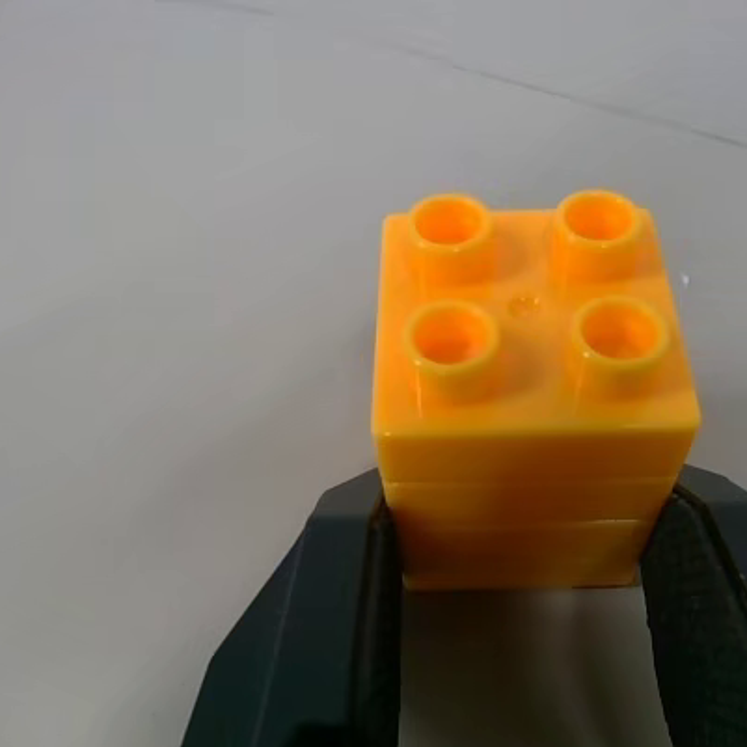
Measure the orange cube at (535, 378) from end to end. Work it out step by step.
Real size: about 4.6 cm
Edge pixels: (533, 212), (538, 588)
Apparent size = sqrt((538 - 533)^2 + (588 - 212)^2) = 376 px
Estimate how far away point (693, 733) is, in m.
0.078
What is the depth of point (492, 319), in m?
0.072
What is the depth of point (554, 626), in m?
0.093
